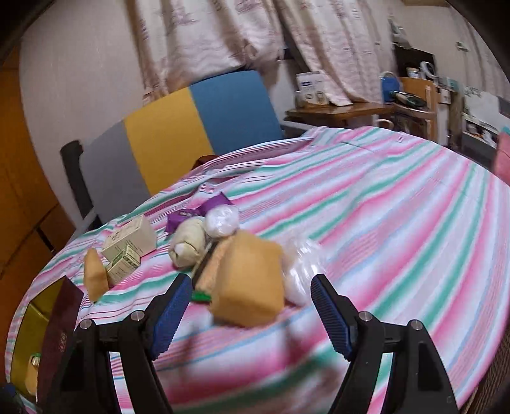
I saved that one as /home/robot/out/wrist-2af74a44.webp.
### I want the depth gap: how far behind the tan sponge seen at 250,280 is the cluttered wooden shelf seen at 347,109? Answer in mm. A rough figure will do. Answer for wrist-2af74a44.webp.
650

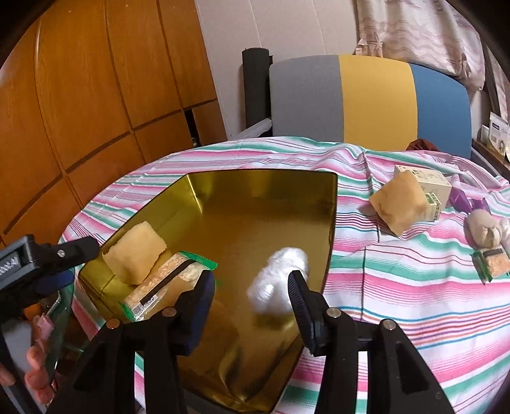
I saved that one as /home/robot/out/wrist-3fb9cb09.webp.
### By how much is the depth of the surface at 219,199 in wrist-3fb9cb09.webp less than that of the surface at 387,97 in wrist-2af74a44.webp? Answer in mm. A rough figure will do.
772

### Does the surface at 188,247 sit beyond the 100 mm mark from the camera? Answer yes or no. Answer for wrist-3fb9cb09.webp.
Yes

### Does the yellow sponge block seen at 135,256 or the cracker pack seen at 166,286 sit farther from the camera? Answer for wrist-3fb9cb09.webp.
yellow sponge block

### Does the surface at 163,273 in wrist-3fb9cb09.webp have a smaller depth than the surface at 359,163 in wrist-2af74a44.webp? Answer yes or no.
Yes

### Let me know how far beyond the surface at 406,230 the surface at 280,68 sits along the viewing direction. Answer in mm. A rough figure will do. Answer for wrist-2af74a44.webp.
828

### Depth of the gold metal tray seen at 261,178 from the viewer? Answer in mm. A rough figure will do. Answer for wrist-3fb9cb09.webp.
304

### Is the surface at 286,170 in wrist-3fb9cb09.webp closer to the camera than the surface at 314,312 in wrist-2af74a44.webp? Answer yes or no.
No

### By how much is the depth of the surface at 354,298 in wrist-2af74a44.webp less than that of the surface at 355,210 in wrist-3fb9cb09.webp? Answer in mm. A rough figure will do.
92

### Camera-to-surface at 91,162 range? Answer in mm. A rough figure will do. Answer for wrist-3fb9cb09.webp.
589

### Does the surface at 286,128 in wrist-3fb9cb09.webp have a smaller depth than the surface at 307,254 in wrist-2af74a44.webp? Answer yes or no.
No

